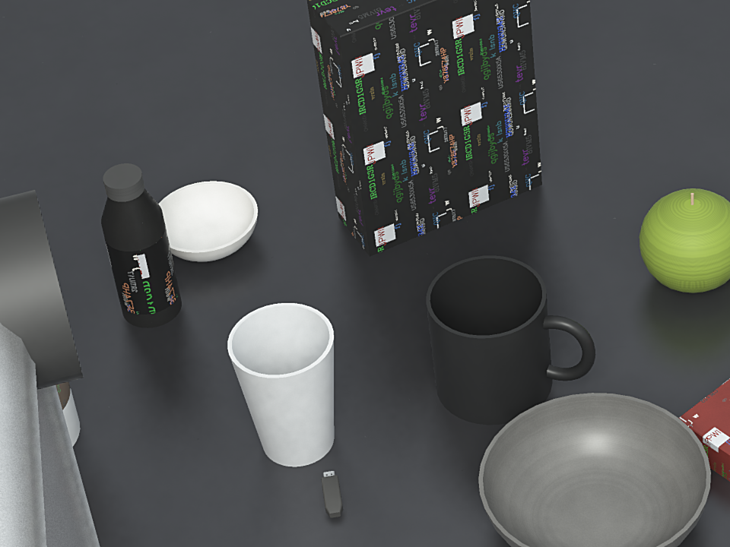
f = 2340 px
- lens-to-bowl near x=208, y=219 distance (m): 1.94
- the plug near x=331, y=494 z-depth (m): 1.70
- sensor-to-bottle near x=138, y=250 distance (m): 1.81
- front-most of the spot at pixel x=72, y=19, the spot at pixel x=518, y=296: spot at pixel x=518, y=296
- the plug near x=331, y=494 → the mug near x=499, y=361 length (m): 0.16
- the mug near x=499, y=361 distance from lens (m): 1.70
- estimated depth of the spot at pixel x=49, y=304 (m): 1.17
